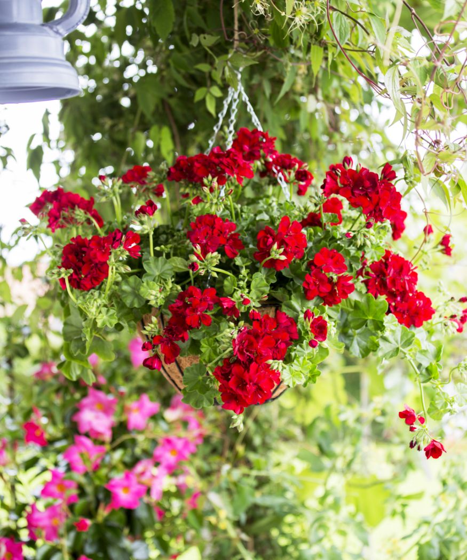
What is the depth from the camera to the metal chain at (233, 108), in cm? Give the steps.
Edges: (234, 70), (287, 200)
True size across the view ≈ 21.1 cm
Size in the image = √((287 − 234)² + (200 − 70)²) = 140 px
Focal length ≈ 580 px
Distance from the camera = focal length × true size / size in the image = 580 × 21.1 / 140 = 87.4 cm
